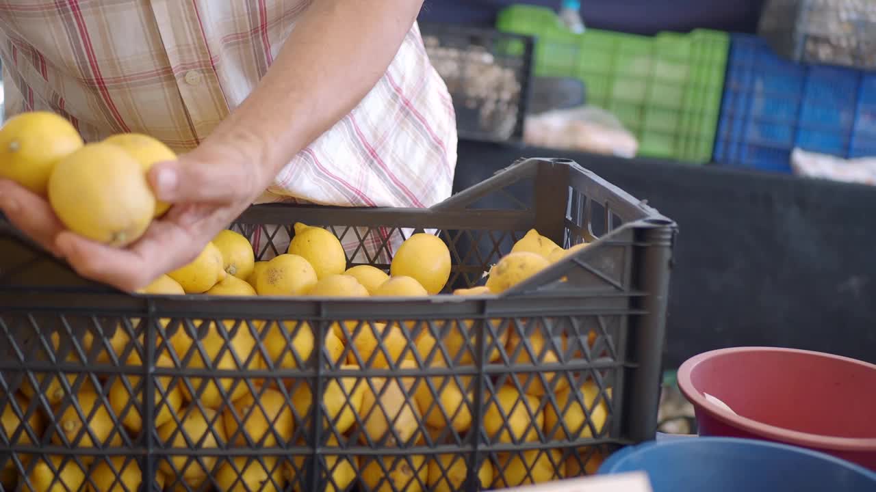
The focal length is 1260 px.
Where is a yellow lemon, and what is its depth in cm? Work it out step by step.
Location: (102, 195)
Edges: (58, 162), (146, 227)
Span in pixels = sqrt((146 - 58)^2 + (227 - 162)^2) = 109 px
True span: about 8.1 cm
Distance from the camera = focal length * true span / span in pixels = 1260 * 8.1 / 109 = 93.6 cm
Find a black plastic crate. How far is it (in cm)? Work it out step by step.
Location: (482, 78)
Edges: (451, 24), (519, 141)
Span in pixels = sqrt((519 - 451)^2 + (141 - 24)^2) = 135 px
True span: about 24.4 cm
Distance from the camera = focal length * true span / span in pixels = 1260 * 24.4 / 135 = 227.7 cm
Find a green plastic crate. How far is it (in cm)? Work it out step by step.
Location: (637, 78)
Edges: (498, 16), (717, 115)
Span in pixels = sqrt((717 - 498)^2 + (115 - 16)^2) = 240 px
True span: about 50.0 cm
Distance from the camera = focal length * true span / span in pixels = 1260 * 50.0 / 240 = 262.5 cm
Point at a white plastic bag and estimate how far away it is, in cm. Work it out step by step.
Location: (581, 131)
Edges: (525, 125), (638, 142)
Span in pixels = sqrt((638 - 525)^2 + (142 - 125)^2) = 114 px
True span: about 22.5 cm
Distance from the camera = focal length * true span / span in pixels = 1260 * 22.5 / 114 = 248.7 cm
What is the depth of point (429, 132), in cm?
135.8
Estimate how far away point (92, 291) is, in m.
0.958
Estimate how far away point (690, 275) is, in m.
2.201
